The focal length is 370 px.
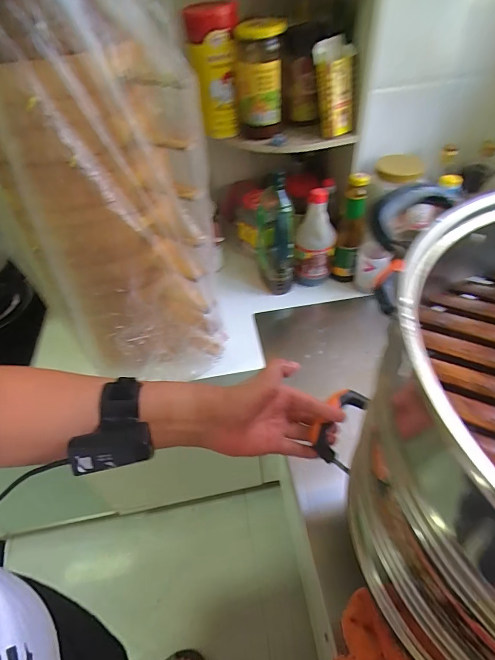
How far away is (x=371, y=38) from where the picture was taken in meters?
0.651

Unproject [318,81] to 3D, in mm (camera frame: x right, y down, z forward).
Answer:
(130, -457, 682)

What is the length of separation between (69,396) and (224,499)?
1.085m

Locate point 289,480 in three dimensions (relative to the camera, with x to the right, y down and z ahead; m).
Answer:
(0.134, 0.474, 1.171)

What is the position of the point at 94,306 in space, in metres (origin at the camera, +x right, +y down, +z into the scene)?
(-0.232, -0.035, 0.560)

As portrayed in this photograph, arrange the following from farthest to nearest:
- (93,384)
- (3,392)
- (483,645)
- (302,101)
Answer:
(302,101) > (93,384) > (3,392) > (483,645)

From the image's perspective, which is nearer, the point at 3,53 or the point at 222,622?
the point at 3,53

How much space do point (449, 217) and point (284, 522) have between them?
1163mm

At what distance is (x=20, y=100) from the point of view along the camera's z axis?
1.240 ft

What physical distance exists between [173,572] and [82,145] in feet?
4.110

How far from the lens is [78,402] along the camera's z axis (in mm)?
352

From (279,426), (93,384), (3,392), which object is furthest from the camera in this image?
(279,426)

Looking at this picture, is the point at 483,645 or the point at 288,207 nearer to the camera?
the point at 483,645

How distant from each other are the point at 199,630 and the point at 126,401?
1081 mm

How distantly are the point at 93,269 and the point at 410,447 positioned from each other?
468mm

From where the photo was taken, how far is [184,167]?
49.0 cm

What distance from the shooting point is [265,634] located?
1037mm

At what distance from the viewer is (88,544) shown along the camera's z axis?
123.3cm

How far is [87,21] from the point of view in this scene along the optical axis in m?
0.377

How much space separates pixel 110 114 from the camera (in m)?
0.437

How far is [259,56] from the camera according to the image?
2.208 ft

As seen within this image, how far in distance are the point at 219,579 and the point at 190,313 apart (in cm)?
97.4

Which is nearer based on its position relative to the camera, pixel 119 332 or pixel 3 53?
pixel 3 53
